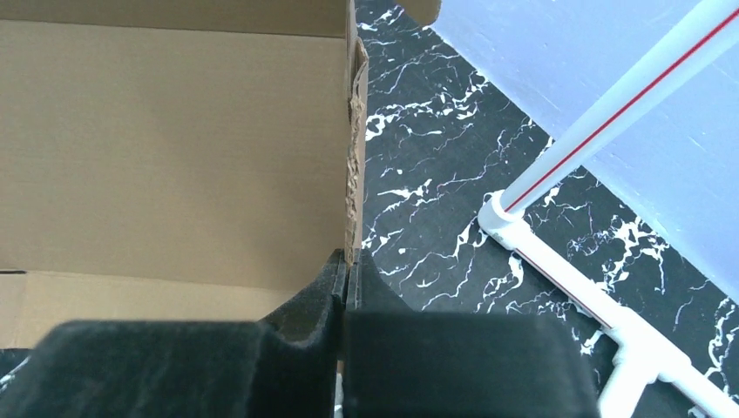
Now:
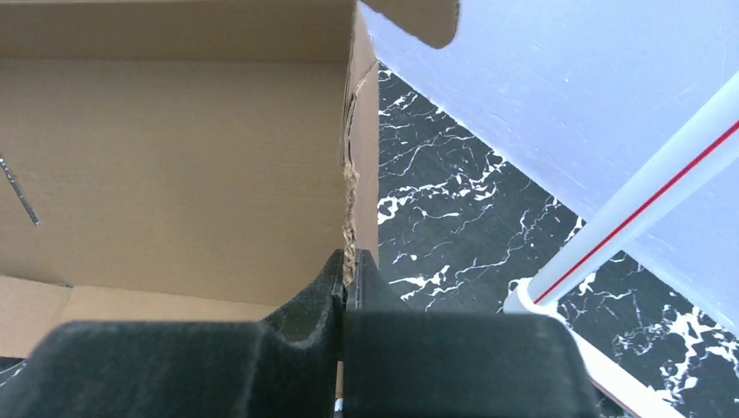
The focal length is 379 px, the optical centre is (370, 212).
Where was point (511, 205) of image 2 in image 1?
[490, 125]
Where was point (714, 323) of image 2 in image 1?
[650, 230]
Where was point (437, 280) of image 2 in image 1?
[420, 192]
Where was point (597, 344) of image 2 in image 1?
[554, 246]
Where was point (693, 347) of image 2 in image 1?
[630, 249]
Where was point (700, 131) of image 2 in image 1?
[657, 61]
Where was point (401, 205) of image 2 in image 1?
[388, 122]
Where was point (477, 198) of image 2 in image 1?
[459, 117]
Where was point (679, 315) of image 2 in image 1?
[623, 224]
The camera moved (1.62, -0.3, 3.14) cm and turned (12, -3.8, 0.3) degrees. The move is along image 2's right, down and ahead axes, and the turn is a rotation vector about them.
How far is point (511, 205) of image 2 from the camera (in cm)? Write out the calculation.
In image 1: (490, 125)
Lens distortion: small
Corrected for the turn = (490, 125) rotated by (-12, 3.8, -0.3) degrees = (515, 204)
Parallax in x = 515 - 511 = 4 px, too small to triangulate
Depth ≈ 43.5 cm
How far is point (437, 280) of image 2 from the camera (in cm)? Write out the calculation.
In image 1: (420, 192)
Lens distortion: small
Corrected for the turn = (420, 192) rotated by (-12, 3.8, -0.3) degrees = (447, 272)
Parallax in x = 447 - 437 = 10 px
Pixels from centre = 447 - 370 = 77 px
Depth = (focal length * move right - pixels from centre * move ahead) / parallax = (379 * 1.62 - 77 * 3.14) / 10 = (613.98 - 241.78) / 10 = 372.2 / 10 = 37.2 cm
